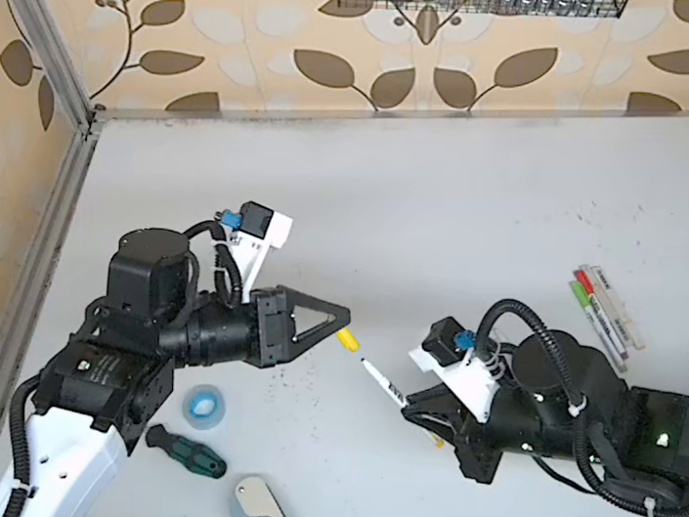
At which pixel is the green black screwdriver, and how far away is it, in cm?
(199, 457), 84.7 cm
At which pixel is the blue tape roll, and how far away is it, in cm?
(203, 406), 91.1 cm
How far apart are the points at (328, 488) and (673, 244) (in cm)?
60.3
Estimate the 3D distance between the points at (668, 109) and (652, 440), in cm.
84.3
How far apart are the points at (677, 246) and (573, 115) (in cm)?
30.8
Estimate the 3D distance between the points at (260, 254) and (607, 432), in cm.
32.9
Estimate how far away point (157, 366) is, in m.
0.562
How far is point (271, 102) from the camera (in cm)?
127.3
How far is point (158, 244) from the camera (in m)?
0.583
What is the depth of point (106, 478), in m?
0.521
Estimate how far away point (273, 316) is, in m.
0.623
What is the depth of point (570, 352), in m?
0.558
